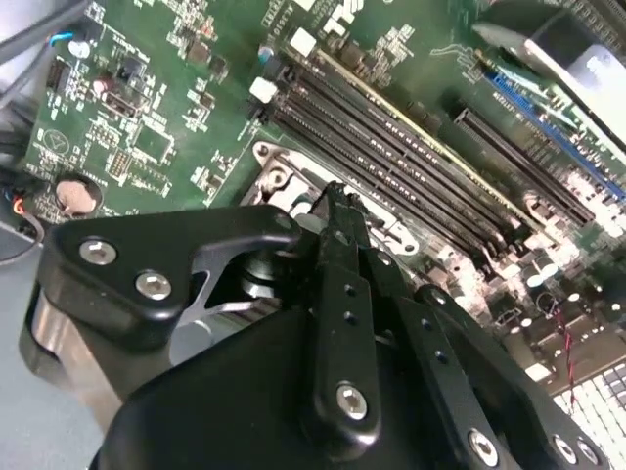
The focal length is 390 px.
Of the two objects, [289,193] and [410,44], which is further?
[289,193]

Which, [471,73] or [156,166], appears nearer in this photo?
[471,73]

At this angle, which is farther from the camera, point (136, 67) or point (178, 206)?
point (178, 206)

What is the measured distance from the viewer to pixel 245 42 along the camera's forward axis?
159 mm

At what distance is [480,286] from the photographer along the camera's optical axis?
0.22 meters

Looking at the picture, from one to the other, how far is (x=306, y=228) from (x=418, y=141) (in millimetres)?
82

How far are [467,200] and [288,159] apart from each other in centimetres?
9.0

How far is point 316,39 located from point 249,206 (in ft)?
0.29

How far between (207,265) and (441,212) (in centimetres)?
14.0

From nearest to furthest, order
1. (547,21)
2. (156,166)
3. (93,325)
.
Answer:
(93,325) < (547,21) < (156,166)

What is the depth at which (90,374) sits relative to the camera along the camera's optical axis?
6.5 centimetres

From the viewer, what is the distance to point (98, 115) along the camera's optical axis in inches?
7.09

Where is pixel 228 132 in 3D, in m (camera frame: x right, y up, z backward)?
(-0.039, 0.047, -0.181)

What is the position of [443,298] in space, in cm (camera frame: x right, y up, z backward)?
(4.0, -1.9, -11.6)

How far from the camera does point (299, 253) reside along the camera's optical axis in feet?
0.37

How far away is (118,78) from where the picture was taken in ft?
0.54

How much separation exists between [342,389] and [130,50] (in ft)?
0.54

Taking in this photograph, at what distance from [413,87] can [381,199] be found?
5.5cm

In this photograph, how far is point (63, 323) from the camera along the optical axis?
0.226 ft

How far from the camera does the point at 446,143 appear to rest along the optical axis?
0.582 feet

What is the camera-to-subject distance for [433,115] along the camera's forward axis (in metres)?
0.17

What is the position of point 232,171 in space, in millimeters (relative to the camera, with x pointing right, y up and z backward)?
(-39, 30, -193)

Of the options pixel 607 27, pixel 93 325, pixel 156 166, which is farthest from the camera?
pixel 156 166
